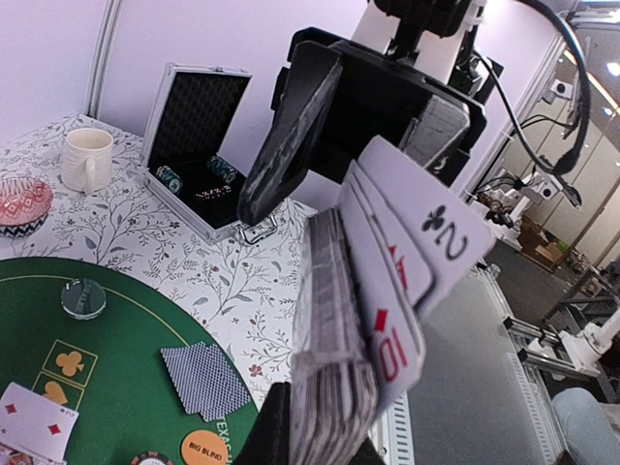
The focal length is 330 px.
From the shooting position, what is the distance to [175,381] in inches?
12.44

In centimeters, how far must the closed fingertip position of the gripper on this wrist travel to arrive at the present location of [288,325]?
39.1

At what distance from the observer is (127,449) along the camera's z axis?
0.781ft

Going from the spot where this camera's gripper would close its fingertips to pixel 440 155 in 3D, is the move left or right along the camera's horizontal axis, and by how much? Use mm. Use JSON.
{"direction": "right", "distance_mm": 49}

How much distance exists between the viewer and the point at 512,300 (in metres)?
2.790

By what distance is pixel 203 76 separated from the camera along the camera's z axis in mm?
529

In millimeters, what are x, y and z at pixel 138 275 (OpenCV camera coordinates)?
(-238, 66, 421)

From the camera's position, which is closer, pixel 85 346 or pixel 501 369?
pixel 85 346

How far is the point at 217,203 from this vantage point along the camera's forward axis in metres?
0.613

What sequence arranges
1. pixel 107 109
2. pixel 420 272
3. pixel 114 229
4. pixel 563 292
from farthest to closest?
pixel 563 292 → pixel 107 109 → pixel 114 229 → pixel 420 272

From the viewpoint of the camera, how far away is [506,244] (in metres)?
1.224

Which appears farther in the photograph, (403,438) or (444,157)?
(403,438)

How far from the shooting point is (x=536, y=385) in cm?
57.6

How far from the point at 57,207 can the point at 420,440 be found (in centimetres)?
66.2

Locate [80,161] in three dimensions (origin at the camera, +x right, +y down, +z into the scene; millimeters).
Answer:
(-377, -112, 454)

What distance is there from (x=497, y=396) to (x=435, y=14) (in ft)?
2.140

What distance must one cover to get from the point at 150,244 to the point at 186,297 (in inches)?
4.53

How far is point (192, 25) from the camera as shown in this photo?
0.637 m

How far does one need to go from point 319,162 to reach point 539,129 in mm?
3974

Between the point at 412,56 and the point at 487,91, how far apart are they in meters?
0.382

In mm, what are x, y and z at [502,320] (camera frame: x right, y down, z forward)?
(518, 243, 749)

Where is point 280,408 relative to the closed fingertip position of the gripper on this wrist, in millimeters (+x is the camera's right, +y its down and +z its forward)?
(-7, -6, -19)

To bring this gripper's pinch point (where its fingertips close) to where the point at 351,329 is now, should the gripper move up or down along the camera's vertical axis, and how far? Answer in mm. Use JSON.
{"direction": "up", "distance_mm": 32}

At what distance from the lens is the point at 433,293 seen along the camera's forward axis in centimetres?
5.5

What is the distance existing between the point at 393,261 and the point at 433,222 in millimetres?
12

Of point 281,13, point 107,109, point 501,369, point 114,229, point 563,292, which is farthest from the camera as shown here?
point 563,292

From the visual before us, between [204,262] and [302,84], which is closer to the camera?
[302,84]
